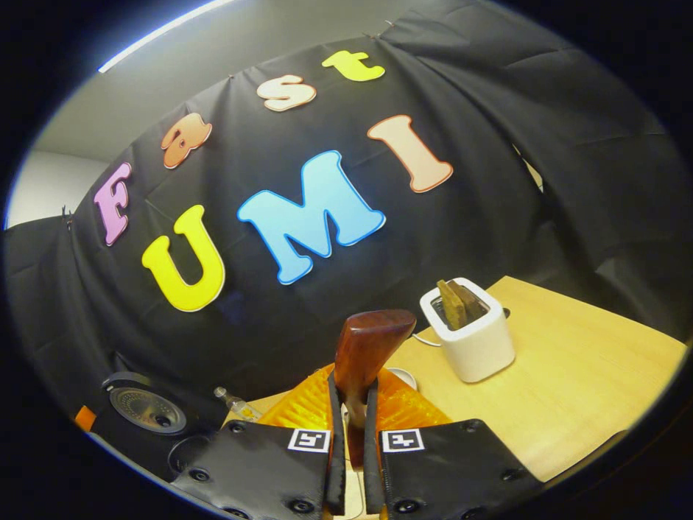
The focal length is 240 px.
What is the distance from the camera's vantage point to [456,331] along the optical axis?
1.151 feet

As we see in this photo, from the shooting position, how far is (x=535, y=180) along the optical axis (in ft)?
1.953

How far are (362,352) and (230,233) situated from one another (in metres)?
0.730

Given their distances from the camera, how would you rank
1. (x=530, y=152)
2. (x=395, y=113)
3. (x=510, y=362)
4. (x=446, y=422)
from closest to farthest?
1. (x=446, y=422)
2. (x=510, y=362)
3. (x=530, y=152)
4. (x=395, y=113)

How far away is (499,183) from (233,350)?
1158mm

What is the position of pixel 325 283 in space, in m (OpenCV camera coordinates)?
(-0.064, 0.081, 0.721)

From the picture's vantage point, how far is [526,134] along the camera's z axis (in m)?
0.496

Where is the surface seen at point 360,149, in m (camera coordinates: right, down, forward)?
(0.043, -0.409, 0.691)

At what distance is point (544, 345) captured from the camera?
0.323 meters

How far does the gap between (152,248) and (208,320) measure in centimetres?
37.9

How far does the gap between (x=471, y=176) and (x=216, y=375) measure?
1.255 m

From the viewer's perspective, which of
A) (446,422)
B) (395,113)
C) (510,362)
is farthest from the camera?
(395,113)

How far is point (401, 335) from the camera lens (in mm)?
90

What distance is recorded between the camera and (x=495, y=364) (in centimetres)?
33.8

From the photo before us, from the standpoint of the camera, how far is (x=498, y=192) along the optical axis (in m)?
0.669

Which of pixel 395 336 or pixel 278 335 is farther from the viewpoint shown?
pixel 278 335

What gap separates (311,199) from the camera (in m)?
0.698

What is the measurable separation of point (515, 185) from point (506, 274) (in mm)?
372

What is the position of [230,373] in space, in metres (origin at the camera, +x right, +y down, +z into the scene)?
(-0.445, 0.486, 0.724)

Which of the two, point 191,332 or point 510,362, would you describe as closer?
point 510,362

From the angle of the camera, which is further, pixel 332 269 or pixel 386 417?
pixel 332 269

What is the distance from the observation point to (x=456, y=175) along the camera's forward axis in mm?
695

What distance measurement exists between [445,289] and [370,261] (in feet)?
1.087
